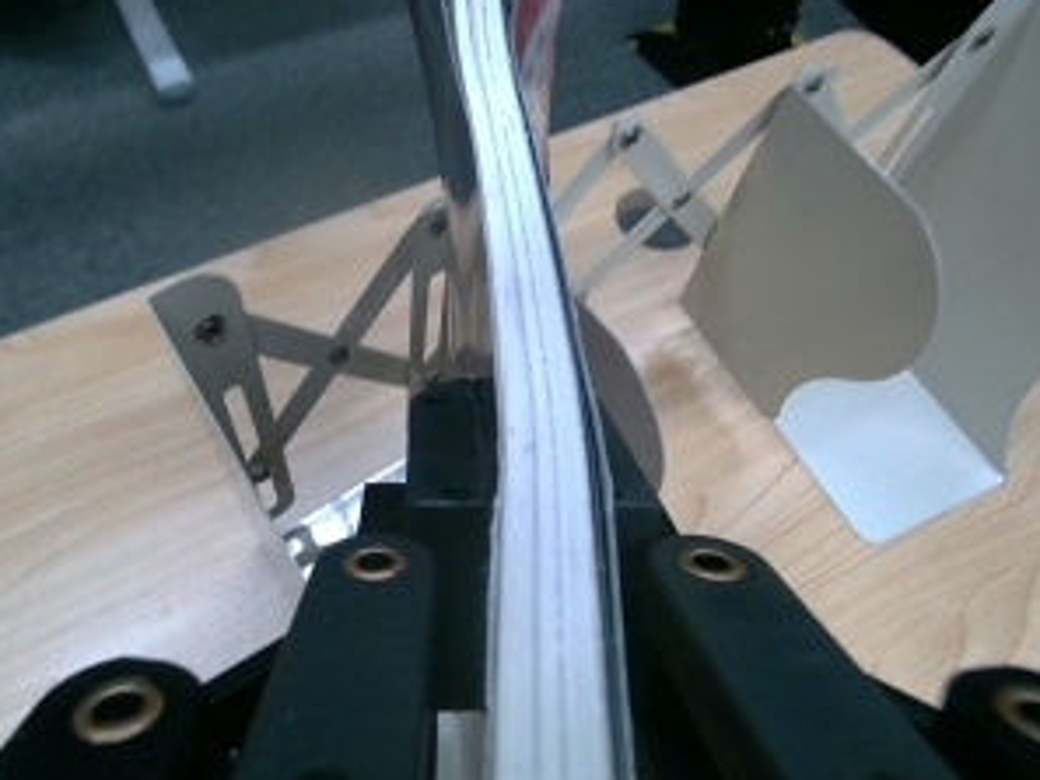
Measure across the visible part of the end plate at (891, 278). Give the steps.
True size ≈ 9.5 cm
Edge pixels: (744, 175), (881, 378)
Size in pixels = √((881 - 744)² + (378 - 175)²) = 245 px
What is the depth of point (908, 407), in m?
0.375
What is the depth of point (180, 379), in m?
0.374
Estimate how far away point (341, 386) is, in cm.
37.3
